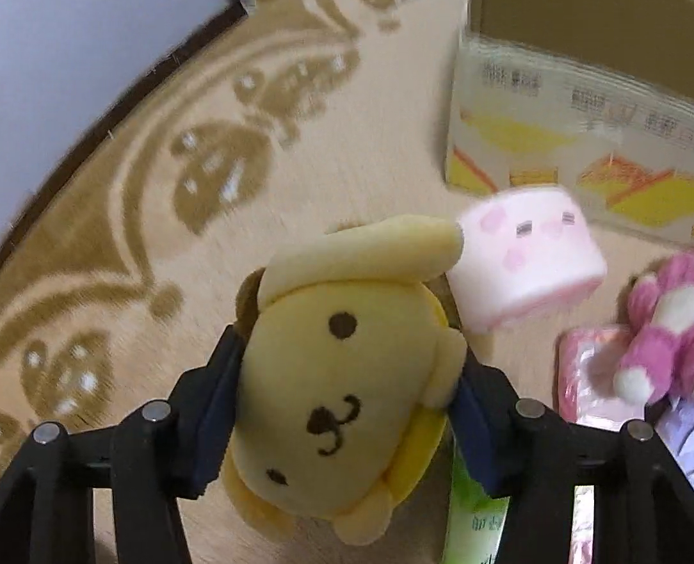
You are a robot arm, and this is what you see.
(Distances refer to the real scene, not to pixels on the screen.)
How far is point (239, 433) located from point (164, 75)? Tell me briefly. Answer: About 122.7cm apart.
Which would the camera see as farther away: point (164, 75) or point (92, 440)? Tell me briefly. Answer: The more distant is point (164, 75).
point (13, 119) further from lens than point (118, 19)
True or false? Answer: False
Which is the closer of the two, point (182, 316) or point (239, 433)? Tell me briefly. Answer: Point (239, 433) is closer to the camera.
In three-dimensional space, how far apart are point (491, 129) and point (182, 316)? Tell me briefly. Answer: That's roughly 19.2cm.
How much distance separates the camera from point (491, 129)? Tell me briefly. Answer: Estimated at 17.0cm.
